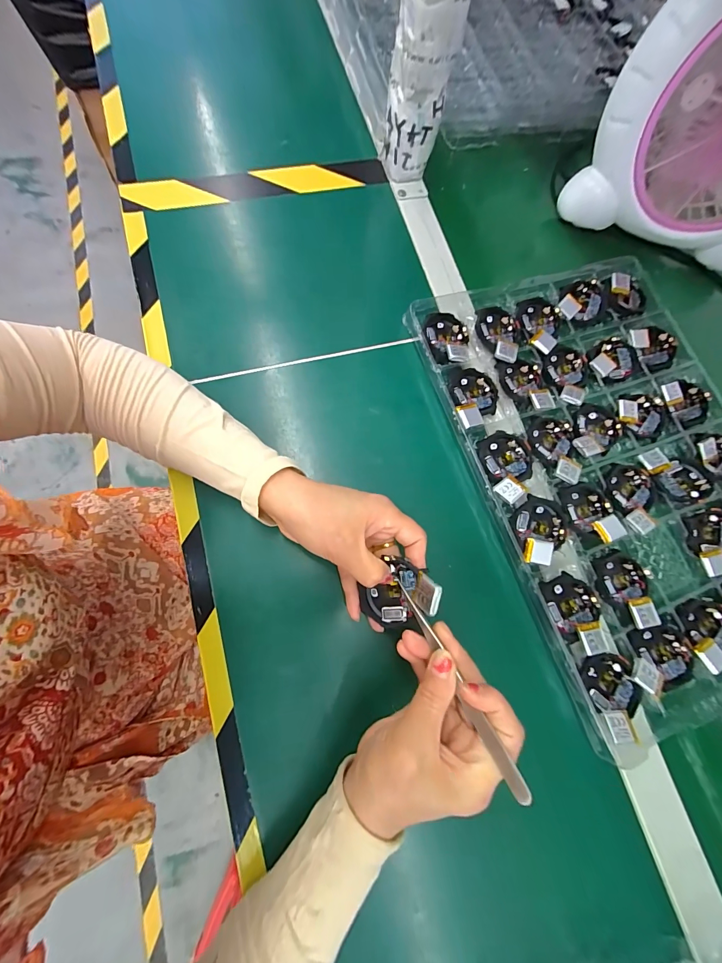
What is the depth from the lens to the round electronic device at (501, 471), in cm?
32.4
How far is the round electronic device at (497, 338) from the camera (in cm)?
36.4
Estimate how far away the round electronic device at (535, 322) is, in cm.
38.0
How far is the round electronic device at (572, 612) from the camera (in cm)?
30.0
